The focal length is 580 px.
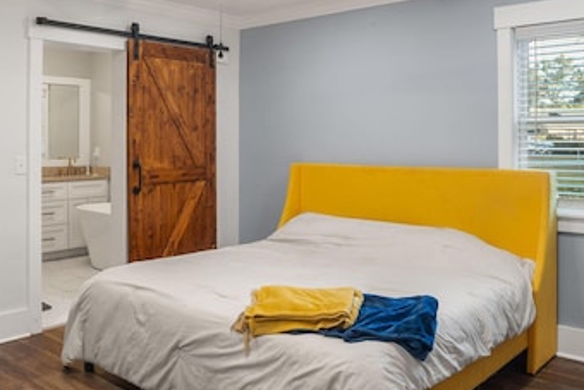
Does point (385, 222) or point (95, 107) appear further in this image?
point (95, 107)

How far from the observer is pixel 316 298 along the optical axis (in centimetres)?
265

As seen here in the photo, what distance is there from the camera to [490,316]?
292 cm

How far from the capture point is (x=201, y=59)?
513cm

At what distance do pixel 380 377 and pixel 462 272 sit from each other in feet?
4.66

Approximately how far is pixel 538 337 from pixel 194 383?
2057 mm

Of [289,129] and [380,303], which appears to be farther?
[289,129]

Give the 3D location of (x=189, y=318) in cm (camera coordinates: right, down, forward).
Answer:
(-49, 58, 274)

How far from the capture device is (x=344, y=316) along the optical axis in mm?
2452

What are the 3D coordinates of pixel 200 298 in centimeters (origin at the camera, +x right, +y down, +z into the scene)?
(-46, 51, 286)

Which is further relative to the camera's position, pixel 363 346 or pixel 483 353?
pixel 483 353

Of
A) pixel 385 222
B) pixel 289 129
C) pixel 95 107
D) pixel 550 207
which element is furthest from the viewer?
pixel 95 107

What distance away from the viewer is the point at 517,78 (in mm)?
3957

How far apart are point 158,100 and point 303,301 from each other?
9.13 feet

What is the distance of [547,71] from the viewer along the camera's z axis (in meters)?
3.88

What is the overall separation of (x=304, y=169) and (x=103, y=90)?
3.34 meters

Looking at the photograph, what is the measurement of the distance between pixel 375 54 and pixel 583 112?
154 cm

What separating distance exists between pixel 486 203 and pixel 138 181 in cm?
268

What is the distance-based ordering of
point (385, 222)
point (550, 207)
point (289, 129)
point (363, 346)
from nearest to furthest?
point (363, 346)
point (550, 207)
point (385, 222)
point (289, 129)

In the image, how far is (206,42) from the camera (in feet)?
16.9

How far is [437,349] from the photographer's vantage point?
8.13ft

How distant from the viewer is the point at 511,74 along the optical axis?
3.91 metres

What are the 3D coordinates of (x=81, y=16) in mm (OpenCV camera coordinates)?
(-1591, -1350, 4184)
